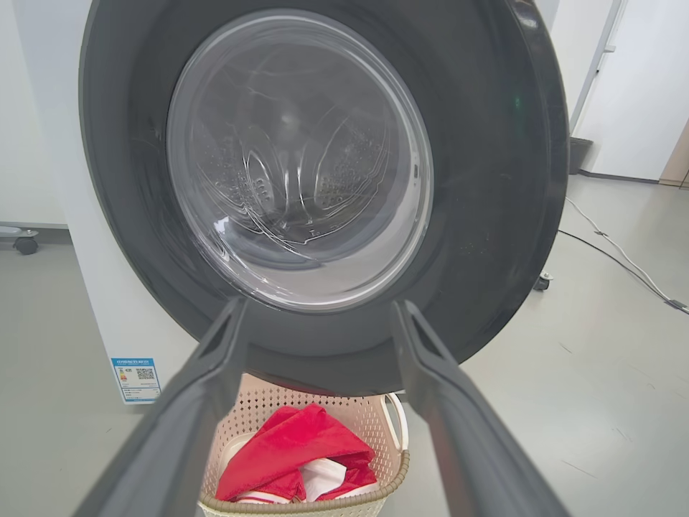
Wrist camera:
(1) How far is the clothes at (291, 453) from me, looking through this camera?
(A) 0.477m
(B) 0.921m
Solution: (A) 0.477m
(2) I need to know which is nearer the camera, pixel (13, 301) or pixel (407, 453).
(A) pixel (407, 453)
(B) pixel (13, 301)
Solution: (A) pixel (407, 453)
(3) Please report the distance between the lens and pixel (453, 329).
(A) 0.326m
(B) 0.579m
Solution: (A) 0.326m
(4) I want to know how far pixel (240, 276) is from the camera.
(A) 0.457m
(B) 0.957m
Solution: (A) 0.457m
